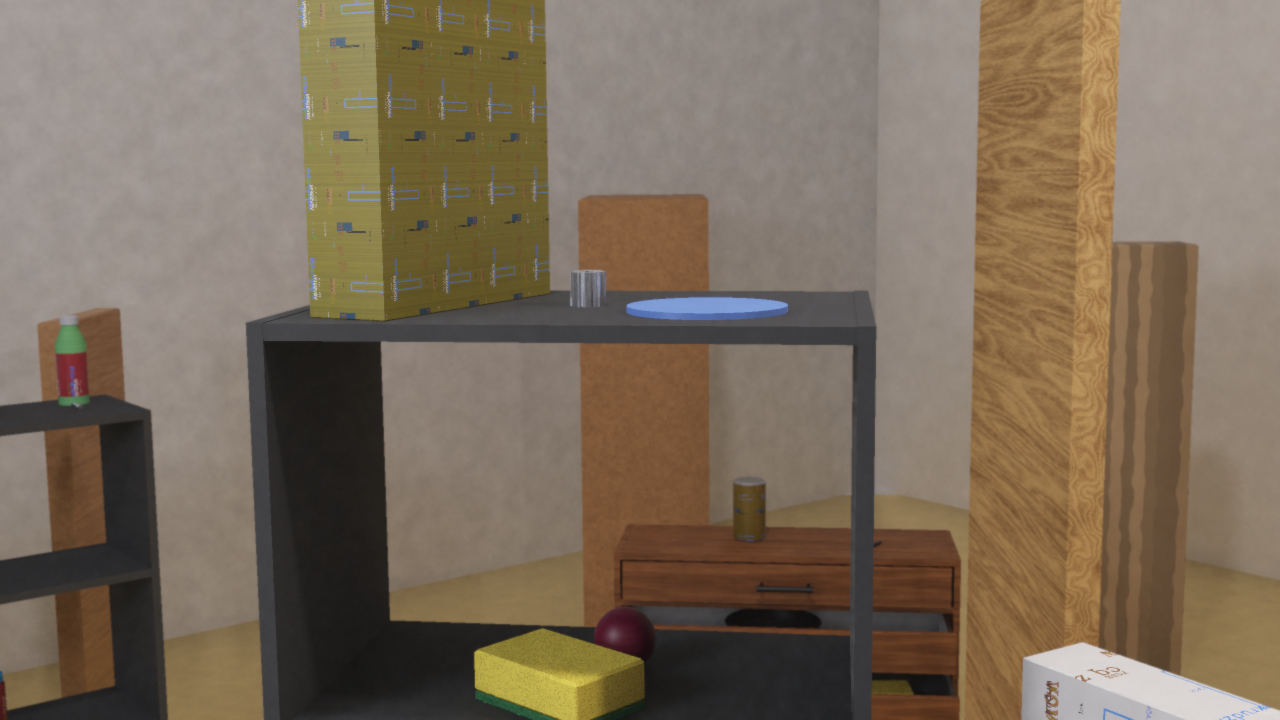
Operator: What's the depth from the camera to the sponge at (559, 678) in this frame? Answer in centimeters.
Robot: 89.3 cm
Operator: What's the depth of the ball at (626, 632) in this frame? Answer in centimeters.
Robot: 98.2 cm
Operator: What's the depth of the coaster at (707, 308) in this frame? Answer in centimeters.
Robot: 88.6 cm
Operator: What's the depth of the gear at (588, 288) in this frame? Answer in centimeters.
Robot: 93.8 cm
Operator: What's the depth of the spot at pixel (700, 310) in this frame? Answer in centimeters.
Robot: 87.5 cm
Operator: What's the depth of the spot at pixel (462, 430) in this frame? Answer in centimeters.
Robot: 437.7 cm
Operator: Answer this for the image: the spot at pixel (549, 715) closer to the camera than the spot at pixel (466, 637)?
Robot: yes
